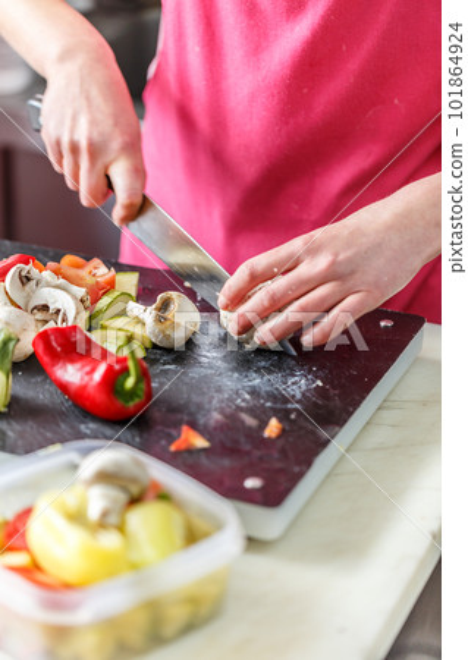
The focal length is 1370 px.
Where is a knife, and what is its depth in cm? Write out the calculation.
Pixel: (169, 241)
Opposite edges: (28, 103), (295, 352)
Apparent size = √((295 - 28)² + (352 - 103)²) = 365 px
True size ≈ 34.0 cm
Distance = focal length · true size / apparent size = 1370 · 34.0 / 365 = 127.6 cm
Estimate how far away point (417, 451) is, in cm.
109.4
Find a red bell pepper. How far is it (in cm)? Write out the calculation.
Pixel: (93, 373)
Opposite edges: (35, 338), (145, 405)
Apparent size = √((145 - 35)² + (405 - 338)²) = 129 px
True size ≈ 10.3 cm
Distance = focal length · true size / apparent size = 1370 · 10.3 / 129 = 109.4 cm
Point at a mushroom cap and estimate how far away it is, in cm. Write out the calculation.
Pixel: (115, 471)
Opposite edges: (81, 462), (148, 478)
Apparent size = √((148 - 81)² + (478 - 462)²) = 69 px
True size ≈ 4.3 cm
Distance = focal length · true size / apparent size = 1370 · 4.3 / 69 = 85.4 cm
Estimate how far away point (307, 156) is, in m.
1.393
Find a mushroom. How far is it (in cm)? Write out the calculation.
Pixel: (112, 484)
Opposite edges: (100, 524), (121, 452)
Apparent size = √((121 - 100)² + (524 - 452)²) = 75 px
True size ≈ 4.6 cm
Distance = focal length · true size / apparent size = 1370 · 4.6 / 75 = 84.0 cm
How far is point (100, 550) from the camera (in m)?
0.832
